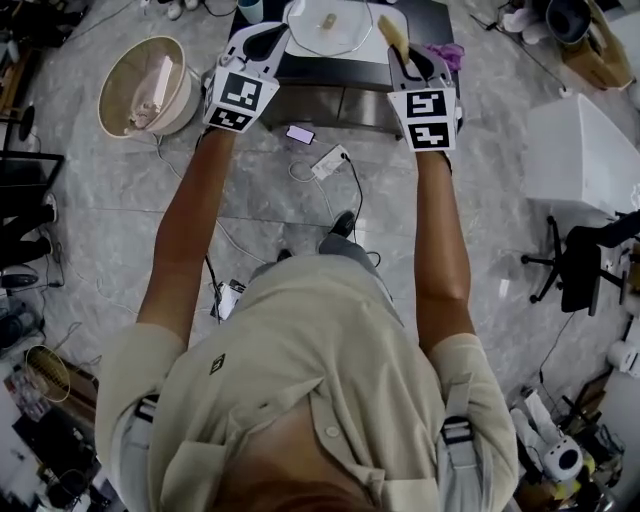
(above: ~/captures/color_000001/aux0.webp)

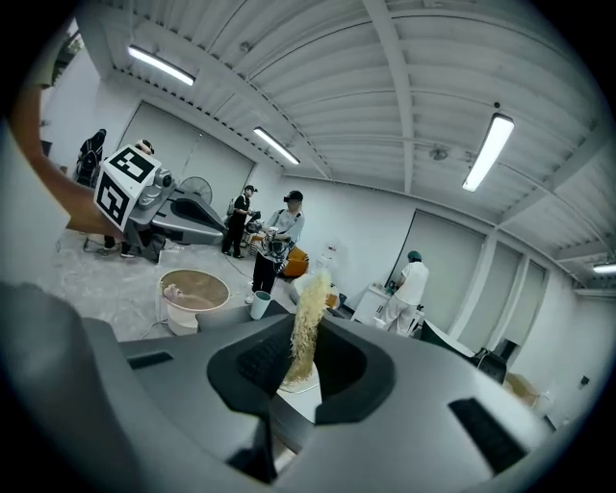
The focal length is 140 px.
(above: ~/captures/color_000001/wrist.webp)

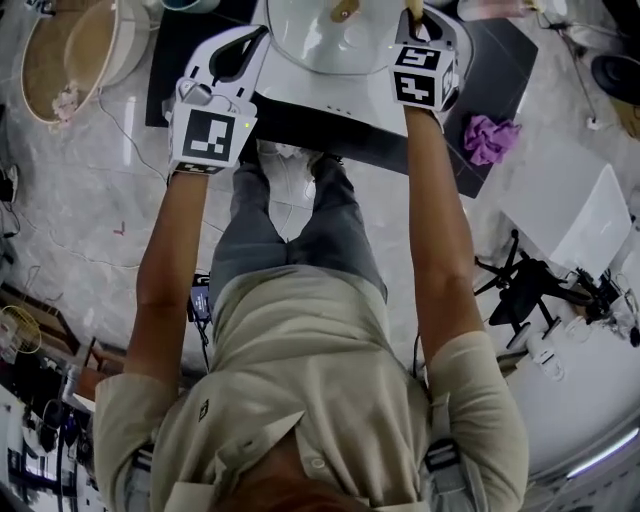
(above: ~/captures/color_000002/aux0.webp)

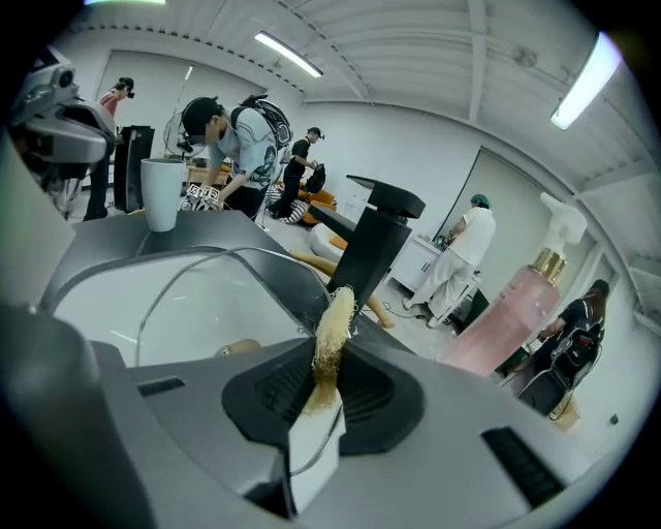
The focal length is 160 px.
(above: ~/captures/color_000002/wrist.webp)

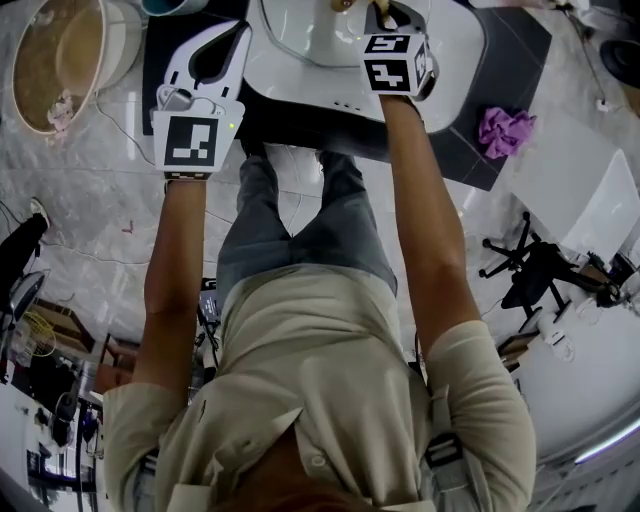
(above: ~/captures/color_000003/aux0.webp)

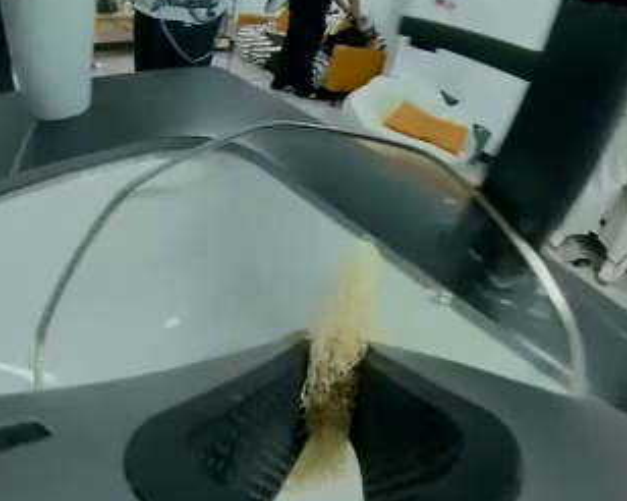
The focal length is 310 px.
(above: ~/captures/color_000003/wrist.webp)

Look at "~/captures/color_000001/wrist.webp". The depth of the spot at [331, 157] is 9.6 ft.
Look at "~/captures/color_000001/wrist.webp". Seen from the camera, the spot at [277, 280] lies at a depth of 10.4 ft.
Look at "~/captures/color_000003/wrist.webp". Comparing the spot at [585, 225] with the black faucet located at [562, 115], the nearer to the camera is the black faucet located at [562, 115].
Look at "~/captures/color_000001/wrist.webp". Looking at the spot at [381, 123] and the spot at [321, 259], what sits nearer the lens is the spot at [381, 123].
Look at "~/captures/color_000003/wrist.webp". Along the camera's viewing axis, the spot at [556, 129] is 0.4 ft out.
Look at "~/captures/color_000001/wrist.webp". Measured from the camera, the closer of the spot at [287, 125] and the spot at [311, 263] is the spot at [287, 125].
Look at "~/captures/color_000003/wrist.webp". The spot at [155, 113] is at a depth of 0.8 ft.
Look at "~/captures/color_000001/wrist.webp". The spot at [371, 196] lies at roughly 10.3 ft from the camera.
